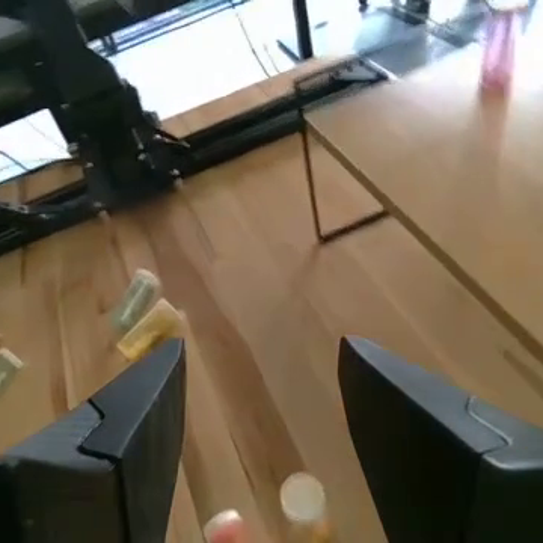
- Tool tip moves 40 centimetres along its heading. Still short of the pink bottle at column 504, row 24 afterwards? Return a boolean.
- false
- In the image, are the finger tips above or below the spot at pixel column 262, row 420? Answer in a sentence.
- The finger tips appear above the spot at pixel column 262, row 420 in the image.
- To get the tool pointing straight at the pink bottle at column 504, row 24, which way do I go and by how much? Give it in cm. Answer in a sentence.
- Jog 18.8 centimetres right and 10.0 centimetres up.
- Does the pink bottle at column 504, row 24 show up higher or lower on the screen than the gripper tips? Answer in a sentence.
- The pink bottle at column 504, row 24 is higher in the 2D image.
